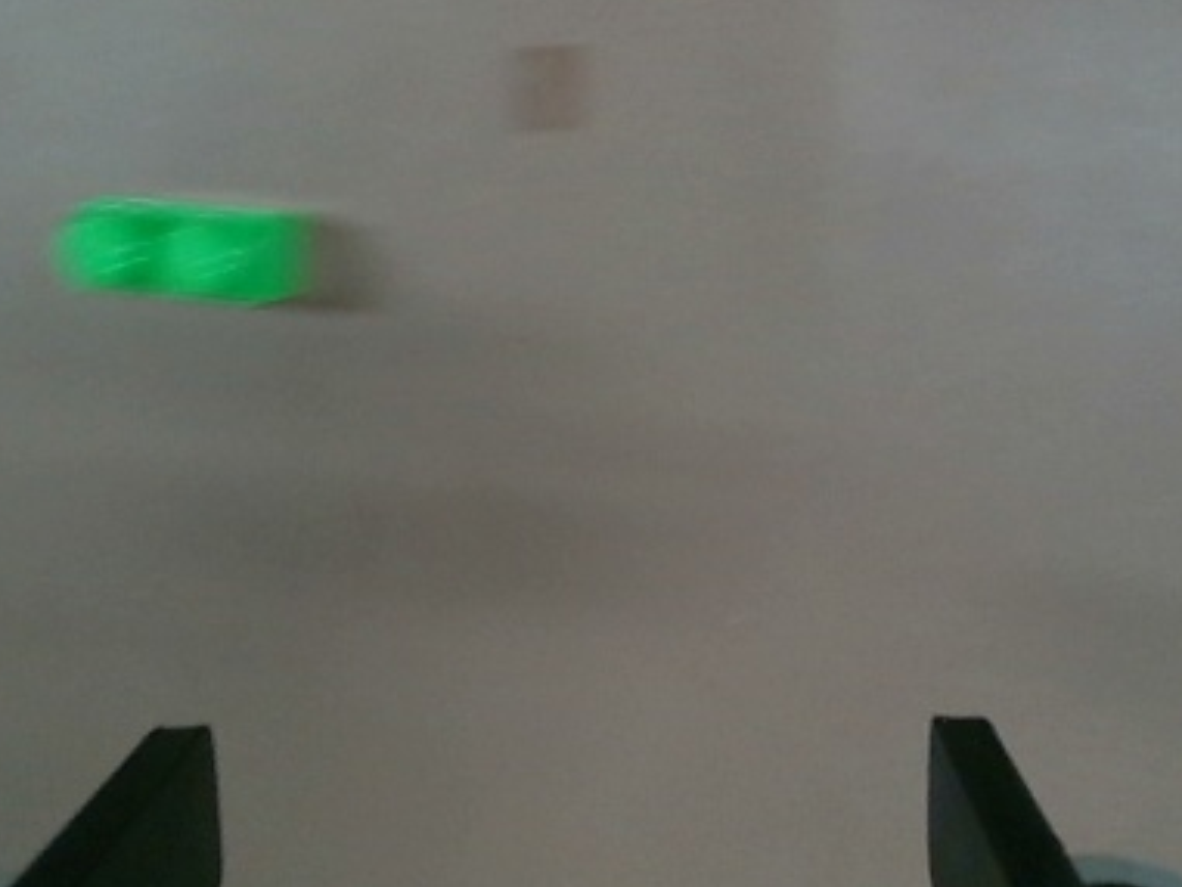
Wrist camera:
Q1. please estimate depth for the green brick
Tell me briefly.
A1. Roughly 0.392 metres.

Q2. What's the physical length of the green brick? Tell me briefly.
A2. Best guess, 0.083 metres.

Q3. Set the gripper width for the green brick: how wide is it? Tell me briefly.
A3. Best guess: 0.031 metres.

